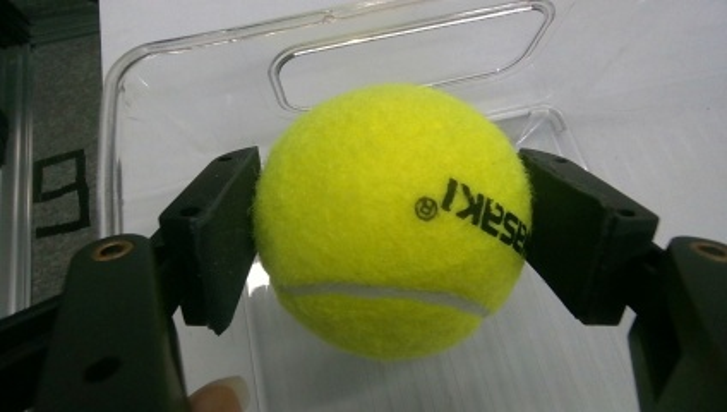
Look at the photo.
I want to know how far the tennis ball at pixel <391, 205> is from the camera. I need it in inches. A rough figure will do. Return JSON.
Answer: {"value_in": 3}
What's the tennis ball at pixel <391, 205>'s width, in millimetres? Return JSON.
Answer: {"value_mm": 68}
